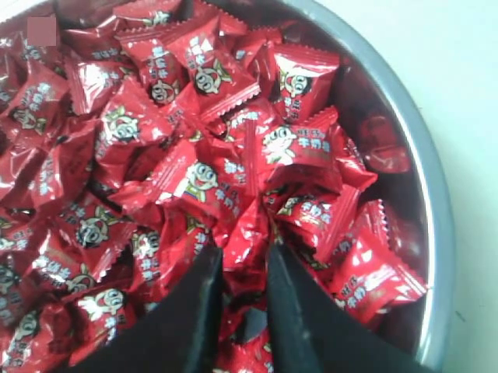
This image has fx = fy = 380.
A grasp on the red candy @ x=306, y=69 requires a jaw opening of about 0.022 m.
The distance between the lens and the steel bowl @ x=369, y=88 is 0.148 m.
